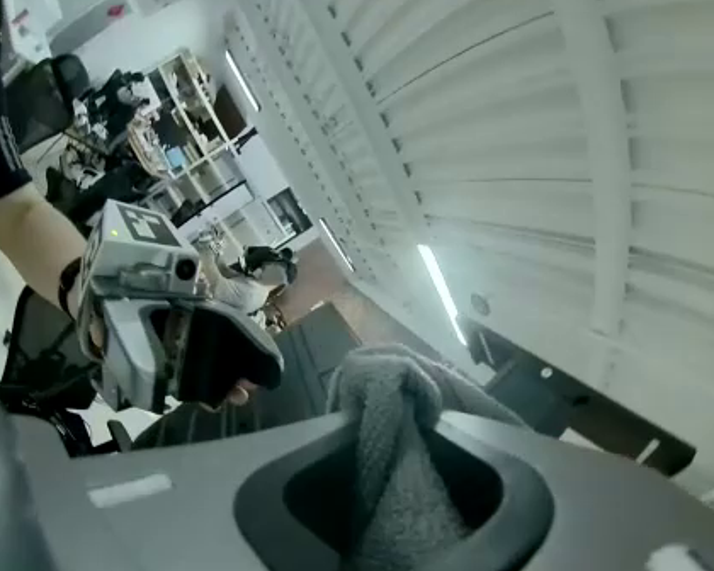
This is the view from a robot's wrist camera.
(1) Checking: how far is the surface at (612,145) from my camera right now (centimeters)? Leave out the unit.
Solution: 56.7
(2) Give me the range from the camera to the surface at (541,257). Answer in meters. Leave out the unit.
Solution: 1.347
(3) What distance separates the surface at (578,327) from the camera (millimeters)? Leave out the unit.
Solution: 1324
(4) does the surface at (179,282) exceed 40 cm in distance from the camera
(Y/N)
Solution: N
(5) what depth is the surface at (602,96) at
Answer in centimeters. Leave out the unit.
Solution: 49.3
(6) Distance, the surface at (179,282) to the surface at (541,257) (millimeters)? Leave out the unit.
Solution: 1740
